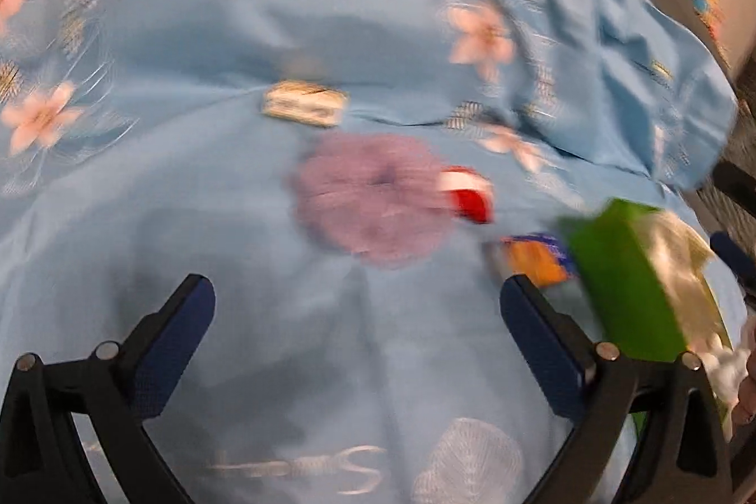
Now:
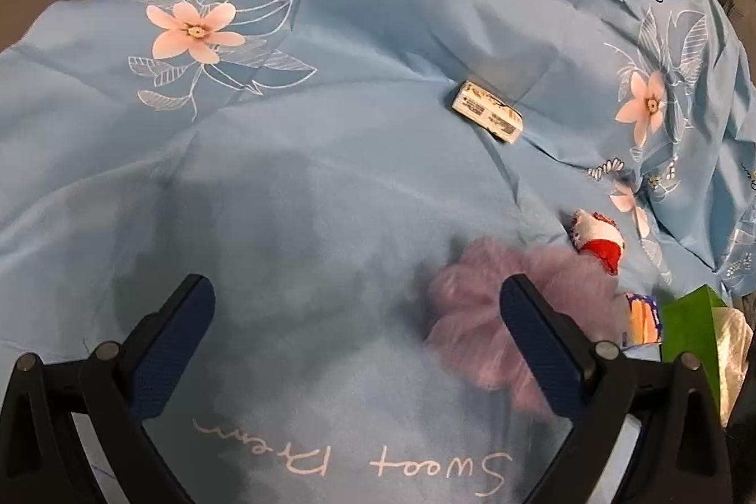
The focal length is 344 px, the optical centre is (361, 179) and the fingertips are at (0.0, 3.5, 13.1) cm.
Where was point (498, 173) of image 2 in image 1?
[326, 161]
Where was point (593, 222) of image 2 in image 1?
[440, 176]
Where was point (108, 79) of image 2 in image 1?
out of view
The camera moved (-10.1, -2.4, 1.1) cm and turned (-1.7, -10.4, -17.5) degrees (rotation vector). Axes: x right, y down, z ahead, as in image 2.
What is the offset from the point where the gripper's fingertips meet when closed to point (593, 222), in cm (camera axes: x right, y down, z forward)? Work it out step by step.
In image 1: (440, 176)
Lens distortion: too large to triangulate
Depth: about 26.6 cm
Right of the camera: about 21.6 cm
Down from the camera: about 3.9 cm
Offset = (right, down, depth) - fingertips = (21.6, 3.9, 26.6) - (0.0, 3.5, 13.1) = (21.6, 0.4, 13.5) cm
Between the fingers? no
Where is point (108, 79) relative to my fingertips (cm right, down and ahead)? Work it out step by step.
In image 1: out of view, so can't triangulate
Depth: about 21.9 cm
Right of the camera: about -20.9 cm
Down from the camera: about -8.3 cm
Offset = (right, down, depth) - fingertips = (-20.9, -8.3, 21.9) - (0.0, 3.5, 13.1) = (-20.9, -11.8, 8.8) cm
Between the fingers? no
